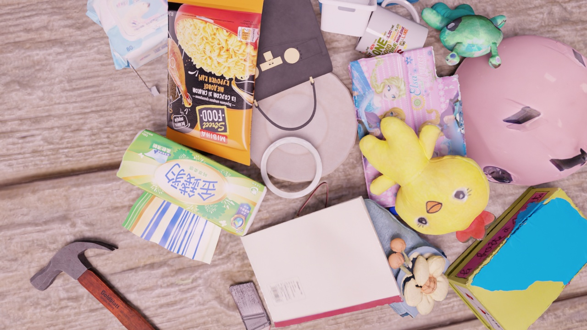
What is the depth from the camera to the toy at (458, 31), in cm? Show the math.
Edge pixels: (421, 17), (506, 17)
Physical size parallel to the image plane ≈ 12.9 cm
Size in pixels = 506 − 421 = 85 px
Focal length ≈ 420 px
Distance from the camera = focal length × physical size ÷ size in pixels = 420 × 12.9 ÷ 85 = 63.7 cm
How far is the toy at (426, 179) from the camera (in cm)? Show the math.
Edge pixels: (368, 135), (481, 239)
Physical size parallel to the image plane ≈ 21.7 cm
Size in pixels = √((481 − 368)² + (239 − 135)²) = 154 px
Distance from the camera = focal length × physical size ÷ size in pixels = 420 × 21.7 ÷ 154 = 59.2 cm
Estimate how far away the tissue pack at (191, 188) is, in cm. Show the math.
Edge pixels: (119, 168), (247, 231)
Physical size parallel to the image plane ≈ 20.5 cm
Size in pixels = √((247 − 119)² + (231 − 168)²) = 143 px
Distance from the camera = focal length × physical size ÷ size in pixels = 420 × 20.5 ÷ 143 = 60.2 cm
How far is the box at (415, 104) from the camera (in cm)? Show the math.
Edge pixels: (372, 57), (394, 205)
Physical size parallel to the image plane ≈ 22.7 cm
Size in pixels = √((394 − 372)² + (205 − 57)²) = 150 px
Distance from the camera = focal length × physical size ÷ size in pixels = 420 × 22.7 ÷ 150 = 63.6 cm
